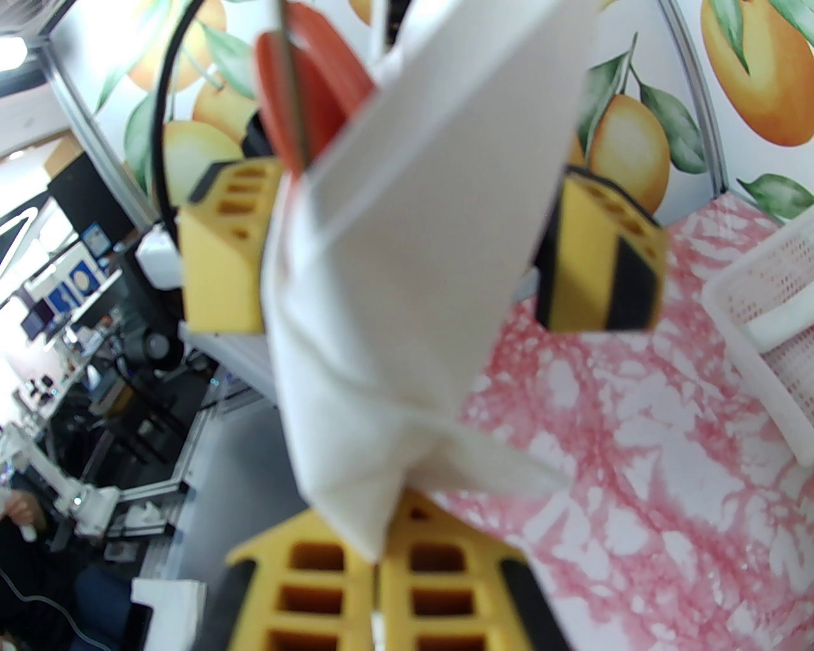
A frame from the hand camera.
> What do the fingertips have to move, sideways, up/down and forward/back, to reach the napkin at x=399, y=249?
0.000 metres to the right, 0.065 metres up and 0.002 metres back
